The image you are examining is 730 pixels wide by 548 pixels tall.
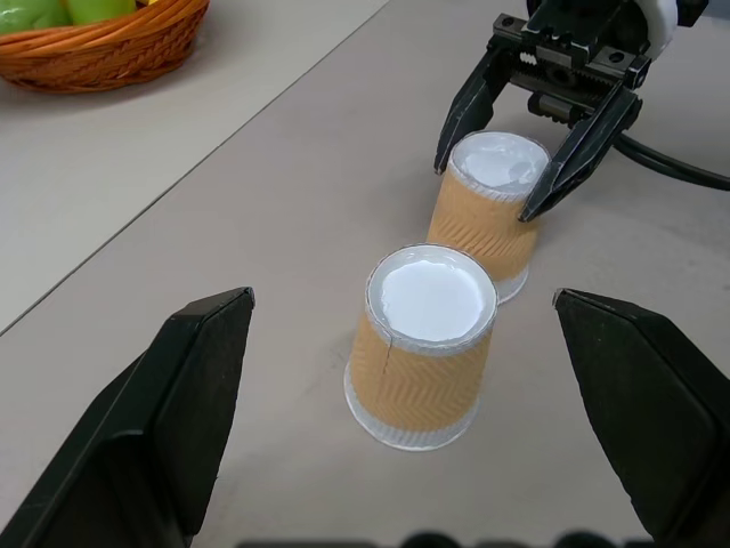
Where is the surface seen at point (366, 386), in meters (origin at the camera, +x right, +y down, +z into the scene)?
(0.001, 0.052, 0.209)

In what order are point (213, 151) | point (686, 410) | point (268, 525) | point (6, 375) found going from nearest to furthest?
1. point (686, 410)
2. point (268, 525)
3. point (6, 375)
4. point (213, 151)

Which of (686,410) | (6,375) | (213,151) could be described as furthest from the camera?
(213,151)

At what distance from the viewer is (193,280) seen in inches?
11.24

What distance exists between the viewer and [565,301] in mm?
100

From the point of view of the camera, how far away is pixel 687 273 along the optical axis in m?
0.290

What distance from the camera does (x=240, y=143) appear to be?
0.374 m

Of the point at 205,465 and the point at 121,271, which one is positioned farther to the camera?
the point at 121,271

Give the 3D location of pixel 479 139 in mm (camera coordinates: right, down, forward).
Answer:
(57, -67, 225)

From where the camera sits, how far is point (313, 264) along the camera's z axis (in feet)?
0.959

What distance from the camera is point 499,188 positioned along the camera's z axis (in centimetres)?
21.1

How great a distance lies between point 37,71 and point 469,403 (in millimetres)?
419

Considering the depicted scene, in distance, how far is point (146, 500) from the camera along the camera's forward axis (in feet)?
0.197

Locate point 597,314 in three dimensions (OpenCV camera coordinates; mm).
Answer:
(45, 8, 87)

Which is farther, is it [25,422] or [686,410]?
[25,422]

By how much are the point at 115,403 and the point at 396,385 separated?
0.469 feet

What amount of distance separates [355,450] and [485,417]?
68mm

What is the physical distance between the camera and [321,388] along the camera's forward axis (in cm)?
24.0

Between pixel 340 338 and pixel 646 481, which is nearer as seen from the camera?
pixel 646 481

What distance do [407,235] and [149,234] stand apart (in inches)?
6.99

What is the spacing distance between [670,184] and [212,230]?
345mm

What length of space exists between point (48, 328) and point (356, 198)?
21.3cm

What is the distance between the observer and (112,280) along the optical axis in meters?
0.286
